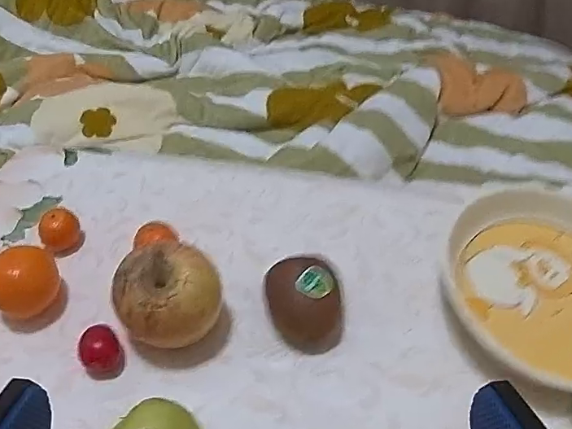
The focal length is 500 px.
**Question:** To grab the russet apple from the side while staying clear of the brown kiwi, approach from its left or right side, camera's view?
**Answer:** left

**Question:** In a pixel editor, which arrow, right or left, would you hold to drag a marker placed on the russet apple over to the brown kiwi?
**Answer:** right

